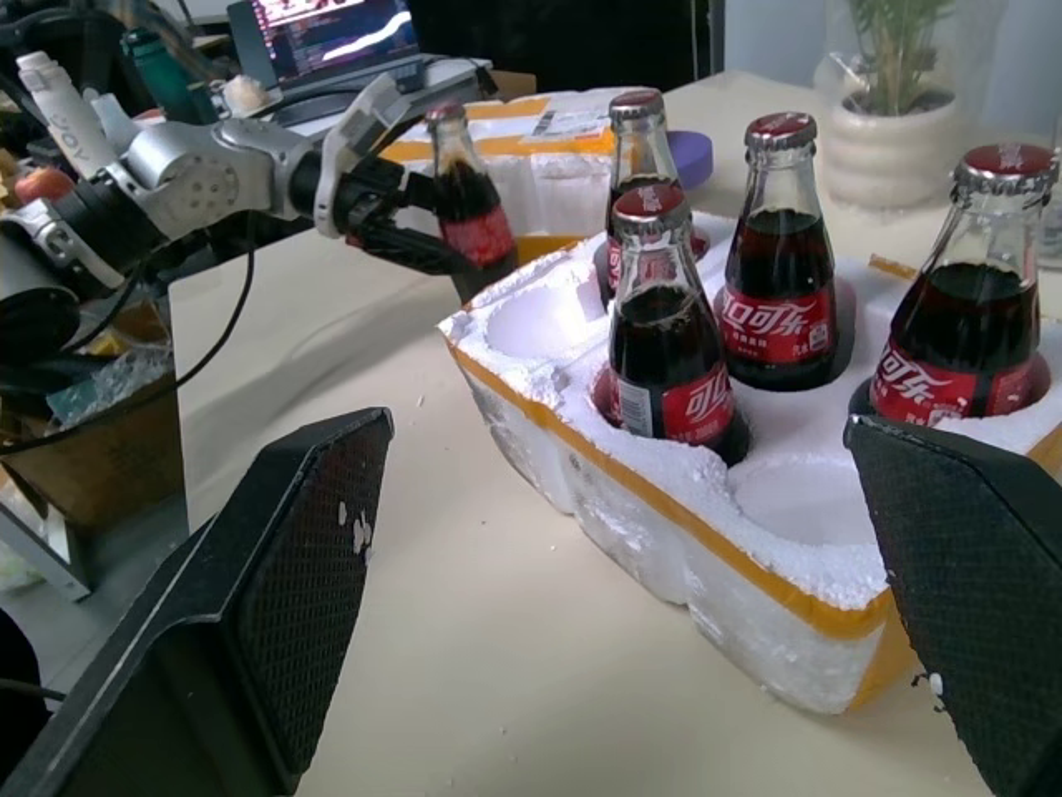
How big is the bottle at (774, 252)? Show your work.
Physical span ≈ 12.0 cm
Edges: (767, 116), (782, 391)
Span in pixels = √((782 - 767)² + (391 - 116)²) = 275 px
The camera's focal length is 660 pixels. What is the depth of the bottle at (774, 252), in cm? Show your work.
Depth = focal length · physical span / span in pixels = 660 · 12.0 / 275 = 28.8 cm
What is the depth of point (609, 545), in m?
0.33
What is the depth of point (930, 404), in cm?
24.3
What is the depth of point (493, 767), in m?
0.28
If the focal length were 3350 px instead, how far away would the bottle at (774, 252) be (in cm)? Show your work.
Depth = focal length · physical span / span in pixels = 3350 · 12.0 / 275 = 146.2 cm
